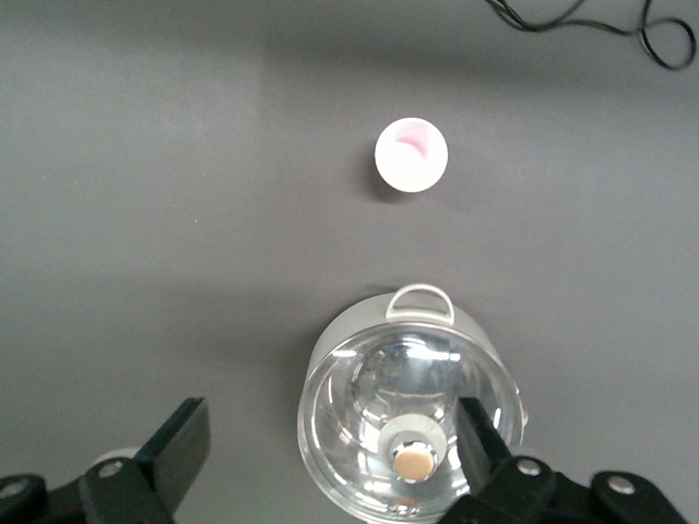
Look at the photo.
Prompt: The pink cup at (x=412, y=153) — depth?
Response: 52.1 cm

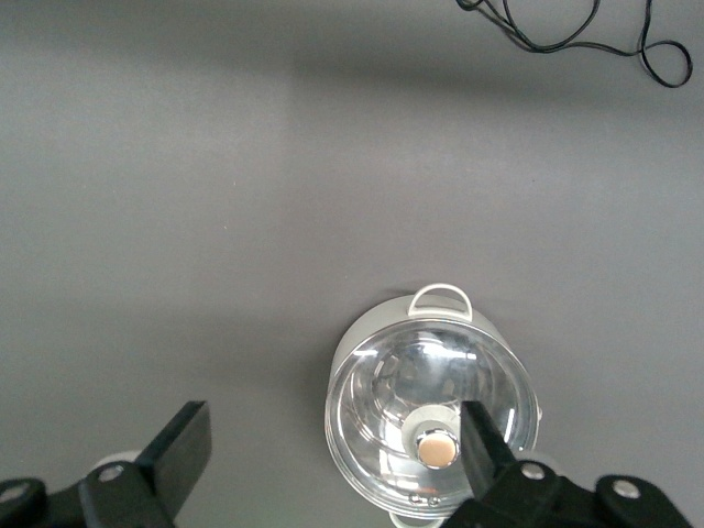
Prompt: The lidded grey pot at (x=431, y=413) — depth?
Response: 44.3 cm

